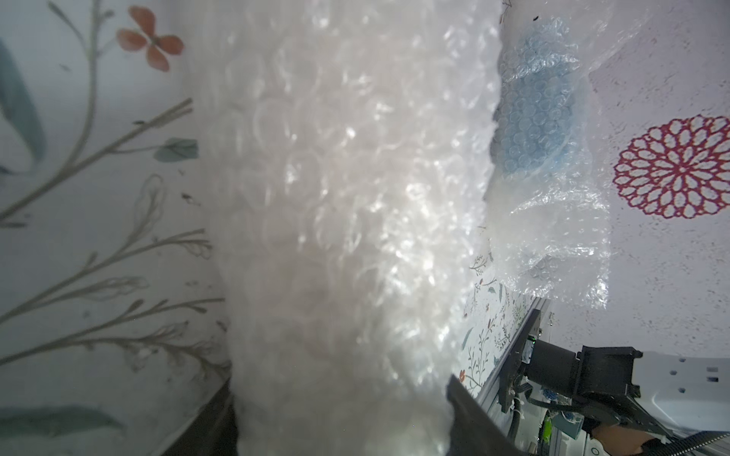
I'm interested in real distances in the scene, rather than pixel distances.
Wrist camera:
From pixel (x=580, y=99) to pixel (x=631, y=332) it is 652 mm.
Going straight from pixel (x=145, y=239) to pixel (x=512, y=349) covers 470 mm.
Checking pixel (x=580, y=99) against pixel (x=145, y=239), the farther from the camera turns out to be pixel (x=580, y=99).
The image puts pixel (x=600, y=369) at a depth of 356 mm.
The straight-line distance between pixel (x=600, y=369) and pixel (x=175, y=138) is 537 mm.
